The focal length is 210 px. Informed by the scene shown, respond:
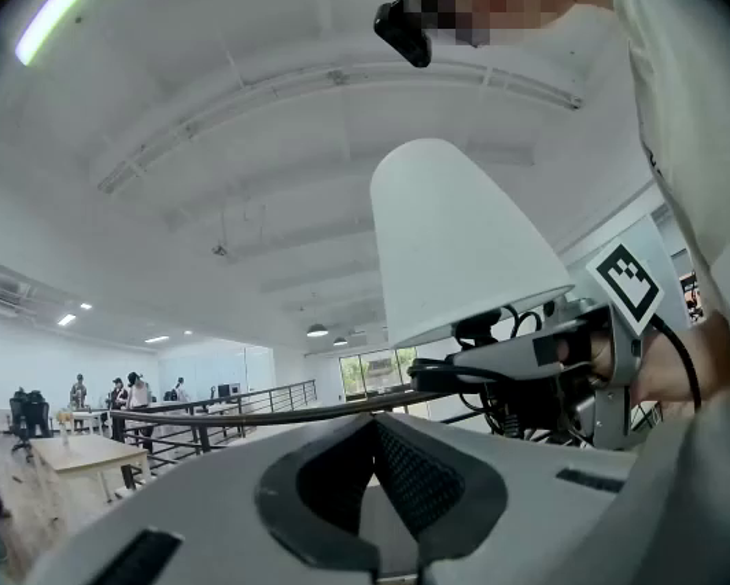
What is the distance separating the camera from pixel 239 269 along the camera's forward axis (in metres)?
4.21

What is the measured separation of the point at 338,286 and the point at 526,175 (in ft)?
16.32

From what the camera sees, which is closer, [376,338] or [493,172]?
[493,172]

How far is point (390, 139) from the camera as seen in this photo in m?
2.39

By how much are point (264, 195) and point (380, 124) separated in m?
1.85

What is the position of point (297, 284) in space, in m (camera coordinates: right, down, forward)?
(-1.721, -0.206, 5.123)

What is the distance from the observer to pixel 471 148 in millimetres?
2581

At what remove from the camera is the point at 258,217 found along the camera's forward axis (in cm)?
313.6

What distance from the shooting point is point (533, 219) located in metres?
3.85

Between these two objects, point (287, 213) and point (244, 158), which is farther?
point (287, 213)

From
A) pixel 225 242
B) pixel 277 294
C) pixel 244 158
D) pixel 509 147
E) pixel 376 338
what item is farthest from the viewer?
pixel 376 338

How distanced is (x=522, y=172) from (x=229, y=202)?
15.366 feet

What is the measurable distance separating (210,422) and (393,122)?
3544 mm

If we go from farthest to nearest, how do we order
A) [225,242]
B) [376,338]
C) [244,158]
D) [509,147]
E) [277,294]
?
[376,338]
[277,294]
[225,242]
[509,147]
[244,158]

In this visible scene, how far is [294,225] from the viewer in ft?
11.64

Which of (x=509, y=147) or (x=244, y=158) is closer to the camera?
(x=244, y=158)

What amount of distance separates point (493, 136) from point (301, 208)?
312.6 cm

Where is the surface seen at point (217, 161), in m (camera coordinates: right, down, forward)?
(-1.798, -1.653, 2.040)

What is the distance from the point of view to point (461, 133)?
93.04 inches

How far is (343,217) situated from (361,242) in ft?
2.74

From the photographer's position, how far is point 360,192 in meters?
3.20

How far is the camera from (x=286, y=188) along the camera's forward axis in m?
2.74

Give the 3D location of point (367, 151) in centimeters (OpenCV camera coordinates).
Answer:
(2.5, -188.9, 252.3)
